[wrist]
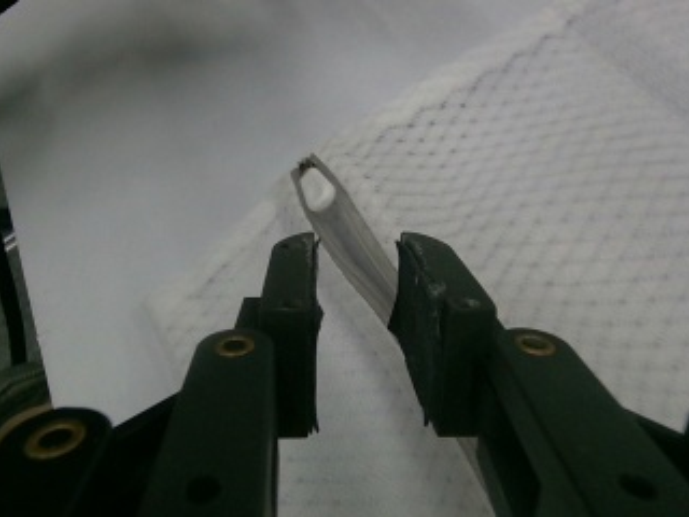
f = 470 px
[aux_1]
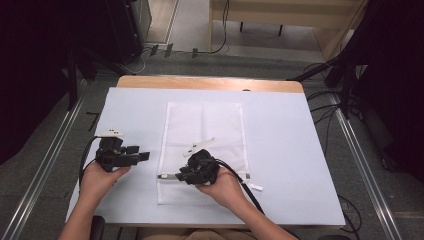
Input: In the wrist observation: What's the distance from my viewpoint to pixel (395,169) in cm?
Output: Approximately 17.1cm
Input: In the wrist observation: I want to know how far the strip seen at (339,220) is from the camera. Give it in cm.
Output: Approximately 16.5cm
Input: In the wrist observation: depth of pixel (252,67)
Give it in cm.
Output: Approximately 21.6cm
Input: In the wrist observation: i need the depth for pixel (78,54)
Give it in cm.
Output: Approximately 24.7cm
